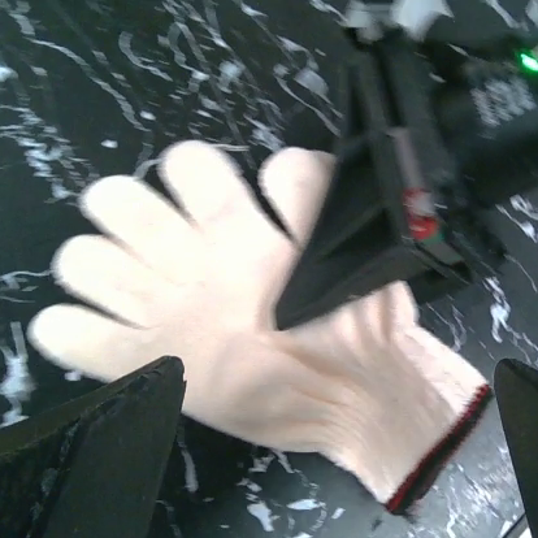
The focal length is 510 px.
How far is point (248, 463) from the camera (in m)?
0.24
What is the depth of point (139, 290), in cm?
25.2
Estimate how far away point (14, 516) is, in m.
0.07
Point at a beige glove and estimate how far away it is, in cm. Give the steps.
Pixel: (358, 386)
Edges: (87, 235), (483, 407)
Size in pixels = sqrt((483 - 87)^2 + (407 - 235)^2) = 432 px
Physical size ≈ 20.8 cm
Distance from the camera = focal length * physical size / size in pixels = 510 * 20.8 / 432 = 24.6 cm
